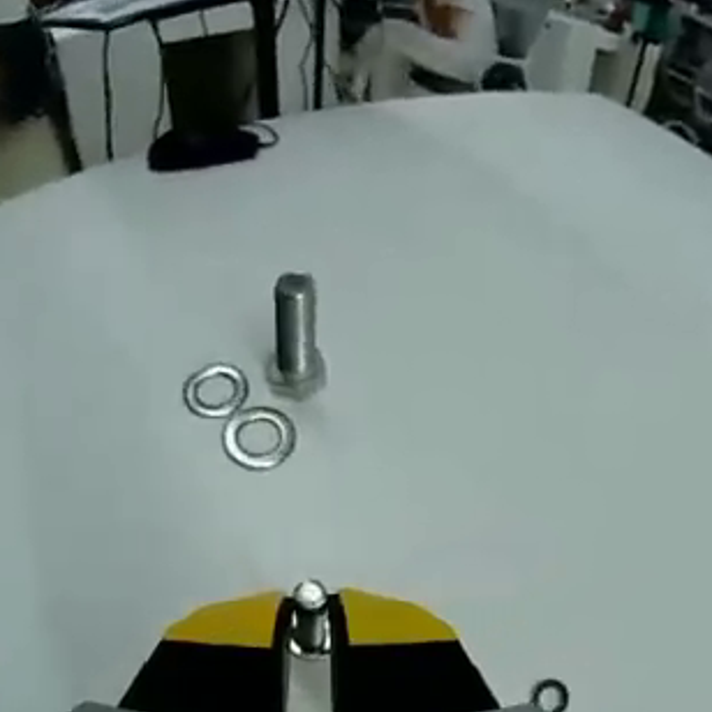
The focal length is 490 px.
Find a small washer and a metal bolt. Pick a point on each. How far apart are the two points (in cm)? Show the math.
Small washer: at (260, 461), depth ≈ 23.8 cm
Metal bolt: at (294, 368), depth ≈ 25.2 cm
Difference across the image ≈ 4.9 cm
Depth difference = 25.2 - 23.8 = 1.4 cm
Straight-line distance = √(difference across the image² + depth difference²) = √(4.9² + 1.4²) = 5.1 cm
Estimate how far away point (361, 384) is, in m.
0.268
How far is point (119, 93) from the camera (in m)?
1.654
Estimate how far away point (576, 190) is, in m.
0.440
